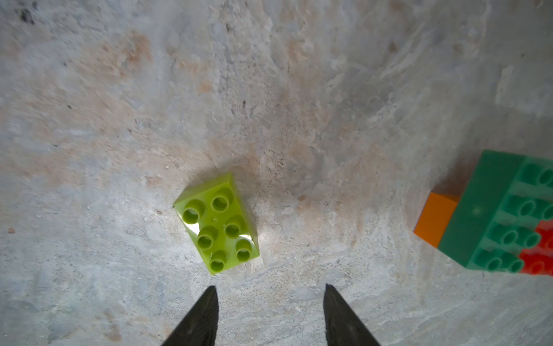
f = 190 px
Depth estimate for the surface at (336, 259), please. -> 0.150 meters.
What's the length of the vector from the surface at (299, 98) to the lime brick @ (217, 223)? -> 0.080 meters.
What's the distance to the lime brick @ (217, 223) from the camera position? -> 0.103 meters.
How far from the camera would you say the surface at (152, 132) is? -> 0.109 meters.
